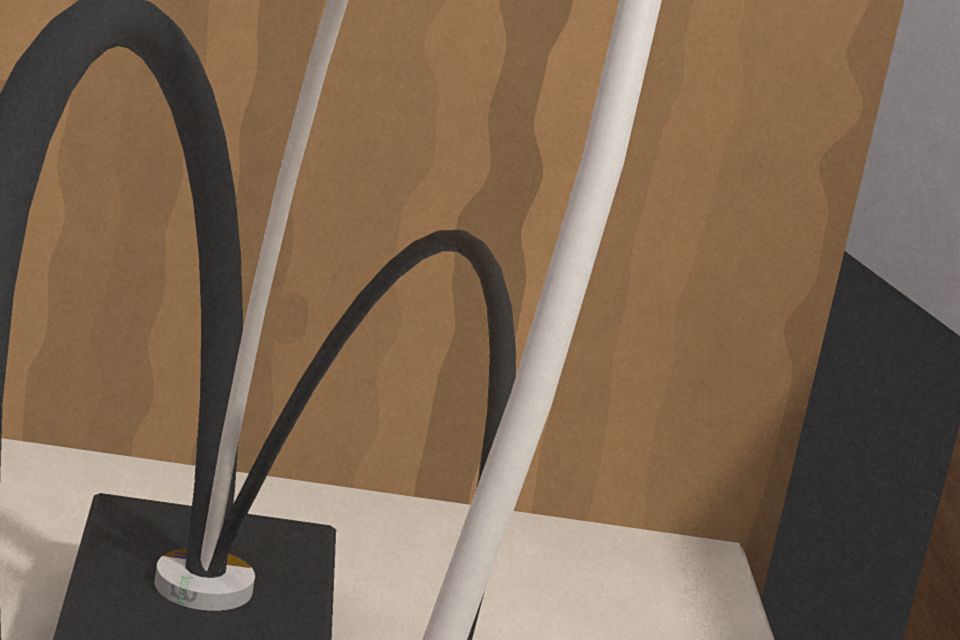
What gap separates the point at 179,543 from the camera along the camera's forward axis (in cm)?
64.3

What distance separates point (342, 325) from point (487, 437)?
188 mm

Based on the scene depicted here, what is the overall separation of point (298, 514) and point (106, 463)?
0.218 ft

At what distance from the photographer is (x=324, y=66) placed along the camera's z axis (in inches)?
20.38

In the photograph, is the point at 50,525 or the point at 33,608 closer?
the point at 33,608

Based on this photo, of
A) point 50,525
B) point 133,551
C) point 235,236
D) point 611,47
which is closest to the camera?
point 611,47

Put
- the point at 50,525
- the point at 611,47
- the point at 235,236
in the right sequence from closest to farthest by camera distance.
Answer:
the point at 611,47 → the point at 235,236 → the point at 50,525

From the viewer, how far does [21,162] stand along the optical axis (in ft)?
1.247

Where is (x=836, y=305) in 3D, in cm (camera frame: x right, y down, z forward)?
(57.1, -2.3, 367.5)

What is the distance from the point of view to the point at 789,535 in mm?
2778

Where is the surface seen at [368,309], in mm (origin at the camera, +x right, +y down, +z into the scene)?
(-26, -2, 538)

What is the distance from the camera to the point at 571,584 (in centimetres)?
72.4

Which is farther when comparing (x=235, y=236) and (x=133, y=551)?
(x=133, y=551)

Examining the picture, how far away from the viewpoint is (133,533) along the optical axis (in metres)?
0.644

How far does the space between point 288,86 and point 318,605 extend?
0.584 feet

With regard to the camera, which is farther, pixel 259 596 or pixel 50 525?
pixel 50 525

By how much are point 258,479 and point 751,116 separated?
22.1cm

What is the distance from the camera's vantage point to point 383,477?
0.764 meters

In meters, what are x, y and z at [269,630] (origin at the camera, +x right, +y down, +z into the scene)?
(-0.055, 0.082, 0.604)

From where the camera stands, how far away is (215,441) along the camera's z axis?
0.612 m

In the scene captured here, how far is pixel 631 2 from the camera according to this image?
0.245 m

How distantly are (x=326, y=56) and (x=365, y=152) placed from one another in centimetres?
21.0

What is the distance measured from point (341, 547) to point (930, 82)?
10.363 feet
